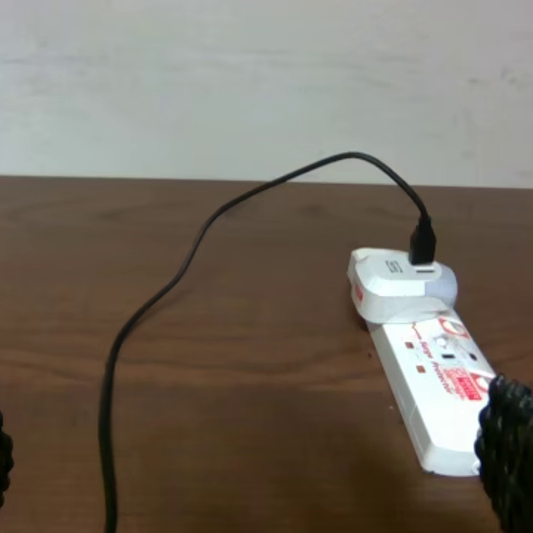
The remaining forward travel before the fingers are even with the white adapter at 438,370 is 176 mm.
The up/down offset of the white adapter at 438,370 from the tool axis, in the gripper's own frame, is 115 mm down.
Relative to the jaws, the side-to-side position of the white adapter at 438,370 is 127 mm right.
